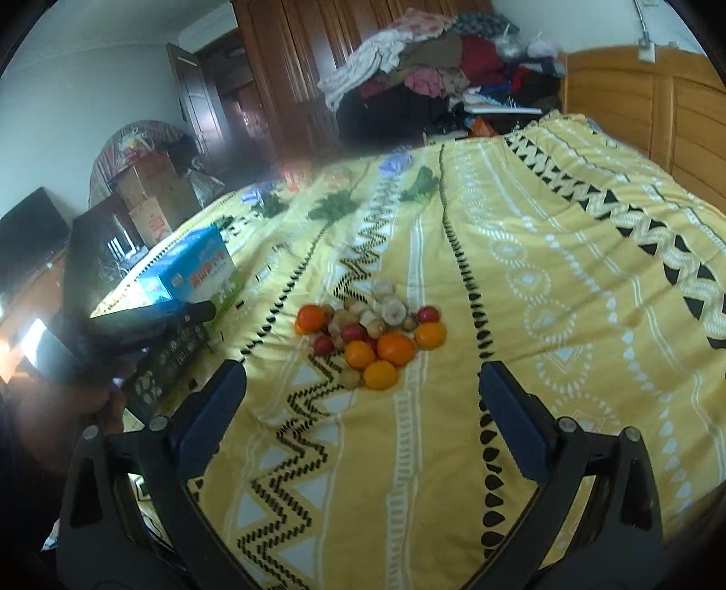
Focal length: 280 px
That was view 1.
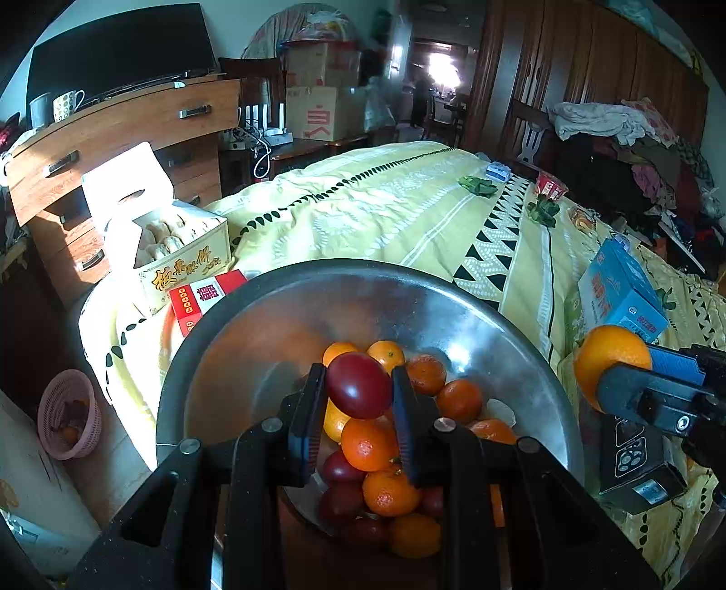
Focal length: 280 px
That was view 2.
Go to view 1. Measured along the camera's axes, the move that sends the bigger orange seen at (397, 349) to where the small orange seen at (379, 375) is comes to 22mm left, 27mm down and 18mm back.
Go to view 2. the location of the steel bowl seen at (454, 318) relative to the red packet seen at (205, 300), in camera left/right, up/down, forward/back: 238mm right, 17mm down and 19mm forward
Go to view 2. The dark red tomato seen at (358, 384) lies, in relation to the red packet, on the right side of it in the image.
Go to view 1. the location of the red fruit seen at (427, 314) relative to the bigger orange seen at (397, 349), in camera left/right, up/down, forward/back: 43mm right, 38mm up and 31mm forward
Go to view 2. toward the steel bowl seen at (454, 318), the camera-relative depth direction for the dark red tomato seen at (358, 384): farther
